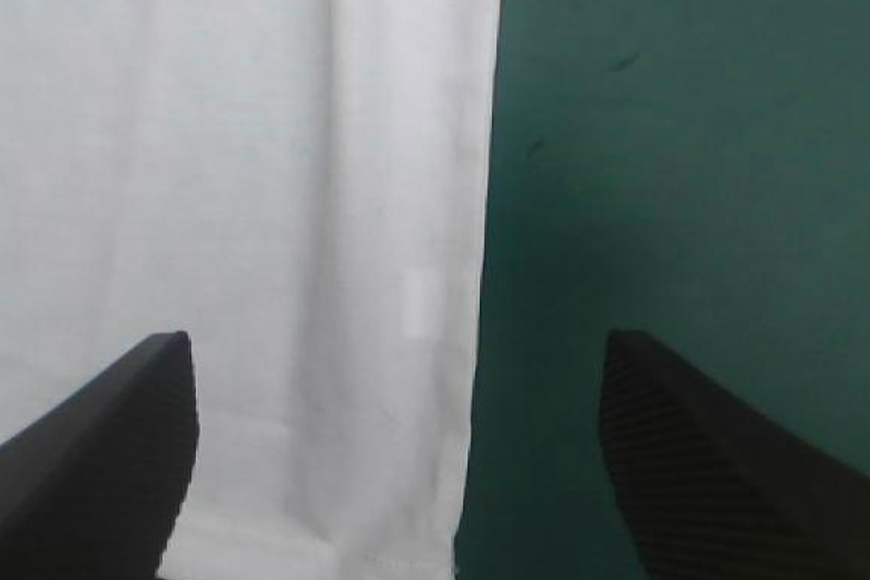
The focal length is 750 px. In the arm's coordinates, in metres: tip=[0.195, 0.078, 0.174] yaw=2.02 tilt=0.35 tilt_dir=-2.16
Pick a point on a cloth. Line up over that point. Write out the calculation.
Cloth: pixel (195, 79)
Spot straight below the gripper: (448, 281)
Offset right in the image ≈ -0.077 m
Offset up in the image ≈ 0.057 m
Image right, in the arm's axes = (cos(yaw), sin(yaw)) = (cos(2.02), sin(2.02)) = (-0.434, 0.901)
Image up, in the arm's axes = (-sin(yaw), cos(yaw)) = (-0.901, -0.434)
Move = offset right × image right + offset up × image up = -0.077 × (-0.434, 0.901) + 0.057 × (-0.901, -0.434) = (-0.018, -0.094) m
Goal = tip + move = (0.195, 0.078) + (-0.018, -0.094) = (0.177, -0.016) m
Length of the move = √((-0.018)² + (-0.094)²) = 0.096 m
Lined up before moving (within 0.02 m)? 0.096 ≥ 0.02, so no
